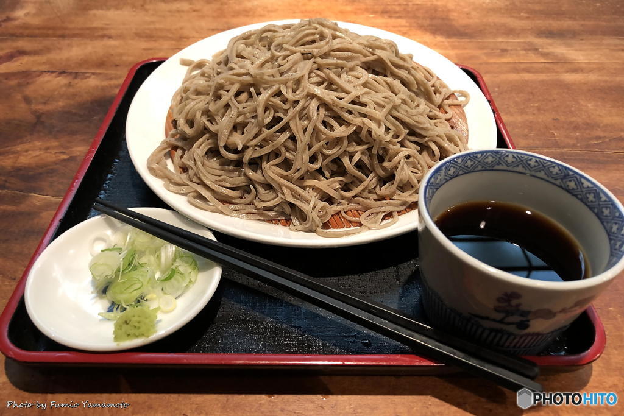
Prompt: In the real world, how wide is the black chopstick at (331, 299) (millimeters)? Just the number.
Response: 9

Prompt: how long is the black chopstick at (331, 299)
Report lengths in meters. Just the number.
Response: 0.21

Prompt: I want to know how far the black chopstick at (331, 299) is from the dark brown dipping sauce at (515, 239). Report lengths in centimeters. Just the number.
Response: 9

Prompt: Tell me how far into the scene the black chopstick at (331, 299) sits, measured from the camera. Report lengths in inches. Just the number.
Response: 9

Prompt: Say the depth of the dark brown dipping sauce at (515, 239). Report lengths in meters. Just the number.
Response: 0.22

